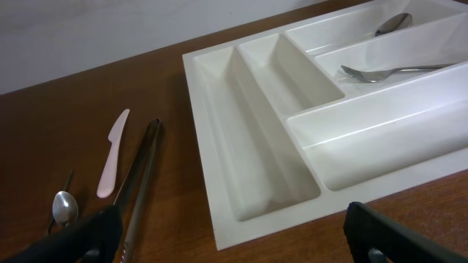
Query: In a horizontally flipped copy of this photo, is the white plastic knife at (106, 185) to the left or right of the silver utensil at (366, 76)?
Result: right
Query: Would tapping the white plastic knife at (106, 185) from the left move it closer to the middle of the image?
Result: yes
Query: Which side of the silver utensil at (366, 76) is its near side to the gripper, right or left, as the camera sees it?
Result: left
